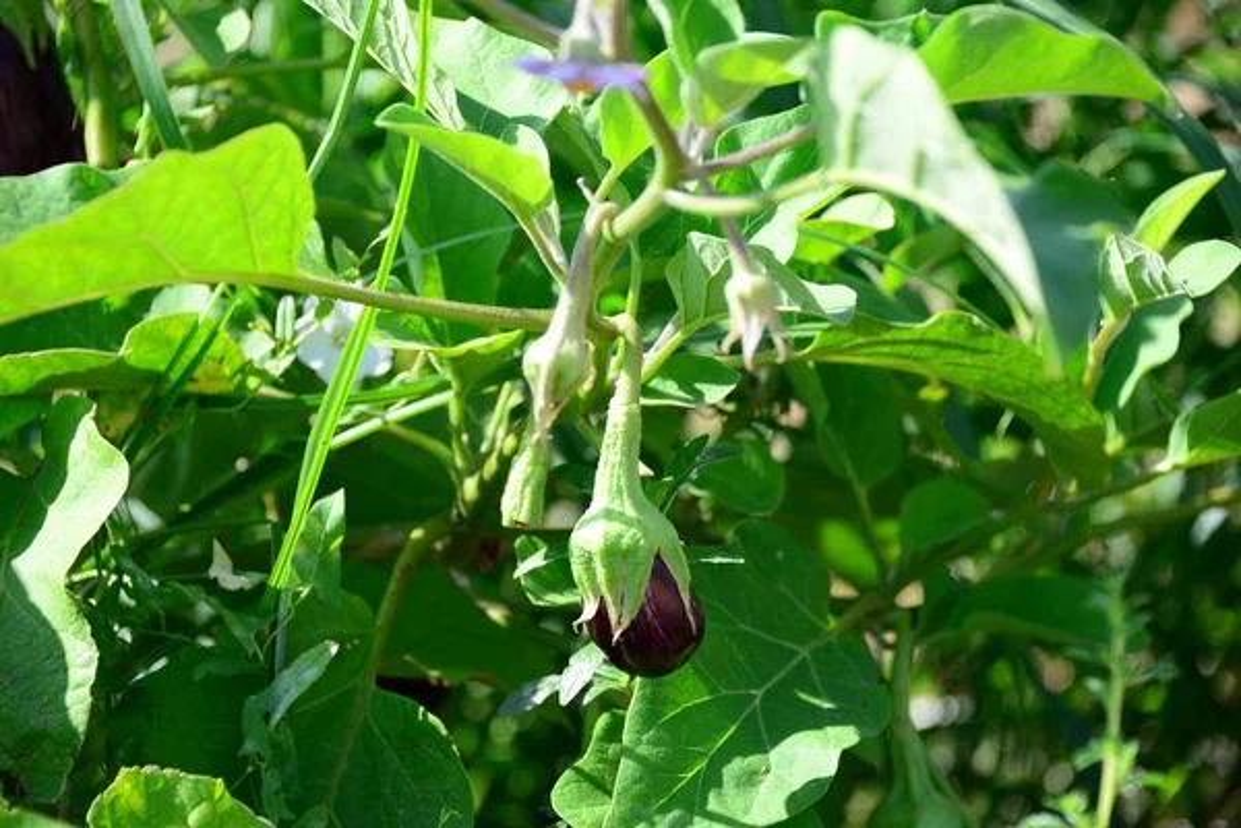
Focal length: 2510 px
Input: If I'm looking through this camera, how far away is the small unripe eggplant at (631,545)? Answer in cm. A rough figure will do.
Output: Around 80 cm.
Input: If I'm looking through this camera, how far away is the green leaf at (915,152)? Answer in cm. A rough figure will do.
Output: Around 63 cm.
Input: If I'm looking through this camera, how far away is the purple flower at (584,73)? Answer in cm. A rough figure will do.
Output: Around 69 cm.
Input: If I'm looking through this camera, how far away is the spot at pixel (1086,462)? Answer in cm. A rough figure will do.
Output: Around 106 cm.
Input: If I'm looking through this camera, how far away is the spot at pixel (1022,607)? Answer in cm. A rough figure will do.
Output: Around 109 cm.
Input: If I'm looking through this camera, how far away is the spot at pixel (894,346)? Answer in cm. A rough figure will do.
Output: Around 96 cm.
